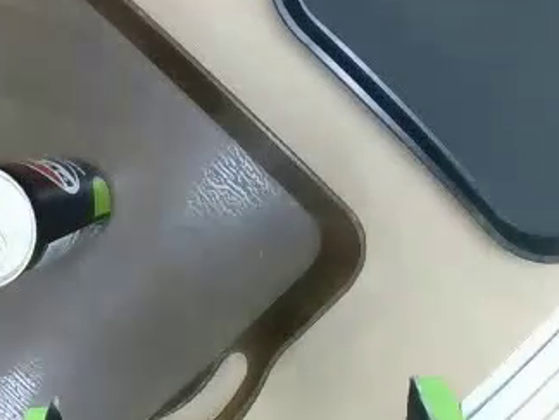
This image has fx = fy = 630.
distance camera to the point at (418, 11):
33.9 cm
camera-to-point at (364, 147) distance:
35.0 cm
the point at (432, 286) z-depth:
35.9 cm
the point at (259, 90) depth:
34.6 cm
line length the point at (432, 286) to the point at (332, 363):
7.4 cm
